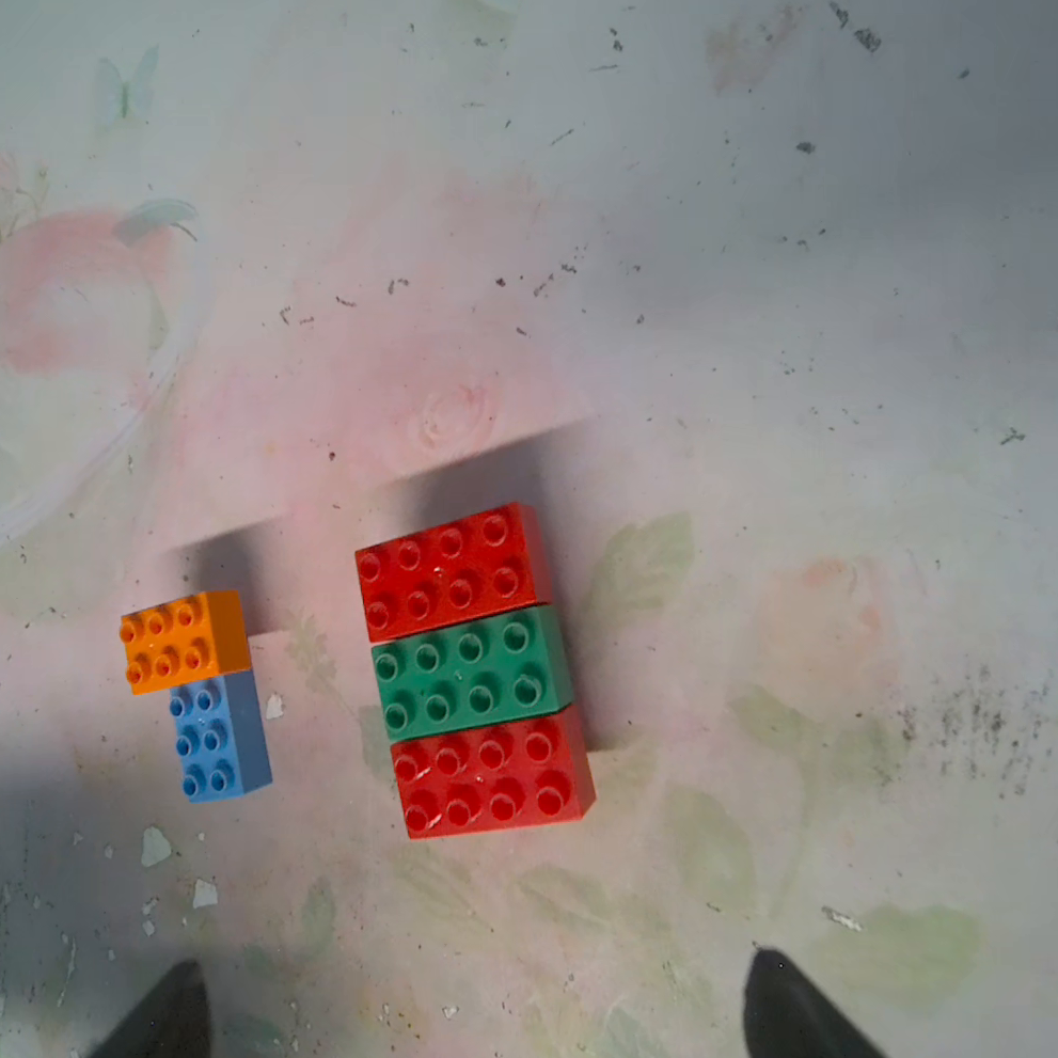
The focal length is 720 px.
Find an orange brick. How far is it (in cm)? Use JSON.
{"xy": [186, 641], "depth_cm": 29.4}
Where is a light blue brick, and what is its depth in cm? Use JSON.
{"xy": [218, 737], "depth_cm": 30.4}
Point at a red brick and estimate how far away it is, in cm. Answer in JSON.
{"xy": [449, 573], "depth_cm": 24.5}
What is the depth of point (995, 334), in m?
0.214
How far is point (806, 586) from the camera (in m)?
0.234
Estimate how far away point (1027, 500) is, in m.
0.210
